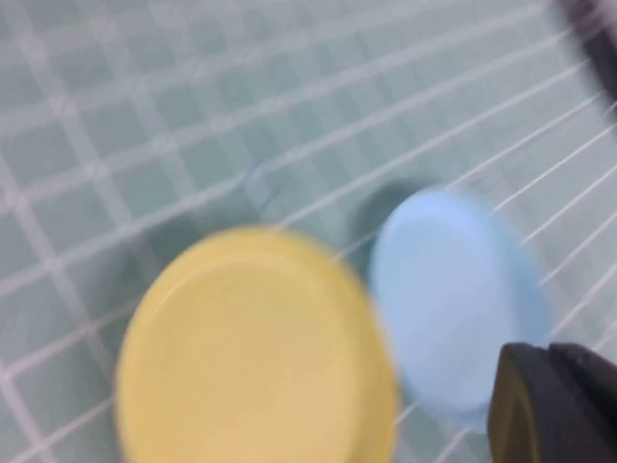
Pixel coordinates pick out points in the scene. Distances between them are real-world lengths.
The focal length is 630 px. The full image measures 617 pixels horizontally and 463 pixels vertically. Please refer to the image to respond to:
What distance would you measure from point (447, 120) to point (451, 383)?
24.6 centimetres

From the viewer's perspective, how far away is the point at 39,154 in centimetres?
39.5

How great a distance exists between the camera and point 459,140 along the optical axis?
595 millimetres

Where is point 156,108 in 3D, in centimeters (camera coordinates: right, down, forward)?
(-10.7, -8.7, 44.9)

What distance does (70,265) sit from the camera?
37.8 cm

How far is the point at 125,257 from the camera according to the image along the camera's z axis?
1.299ft

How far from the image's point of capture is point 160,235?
0.412m

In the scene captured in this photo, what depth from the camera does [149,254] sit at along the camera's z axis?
1.325 ft

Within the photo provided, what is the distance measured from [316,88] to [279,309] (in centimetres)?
20.4

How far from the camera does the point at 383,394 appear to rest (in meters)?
0.432

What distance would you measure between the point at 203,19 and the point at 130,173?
15.7 centimetres

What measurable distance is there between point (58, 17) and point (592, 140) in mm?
558

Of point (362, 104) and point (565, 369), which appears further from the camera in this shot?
point (362, 104)

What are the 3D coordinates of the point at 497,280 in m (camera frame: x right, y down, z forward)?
(0.171, 0.044, 0.572)

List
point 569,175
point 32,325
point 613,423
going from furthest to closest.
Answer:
1. point 569,175
2. point 32,325
3. point 613,423

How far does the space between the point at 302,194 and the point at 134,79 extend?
0.145 m

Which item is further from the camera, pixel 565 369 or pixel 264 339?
pixel 264 339

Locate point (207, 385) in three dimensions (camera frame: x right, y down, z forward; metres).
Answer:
(-0.061, 0.094, 0.385)

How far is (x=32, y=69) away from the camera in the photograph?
414 millimetres

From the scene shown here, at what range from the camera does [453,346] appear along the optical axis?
520 mm

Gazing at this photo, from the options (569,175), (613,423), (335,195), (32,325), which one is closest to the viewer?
(613,423)

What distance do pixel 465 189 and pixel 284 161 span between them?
0.184 metres

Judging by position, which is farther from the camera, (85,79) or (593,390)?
(85,79)
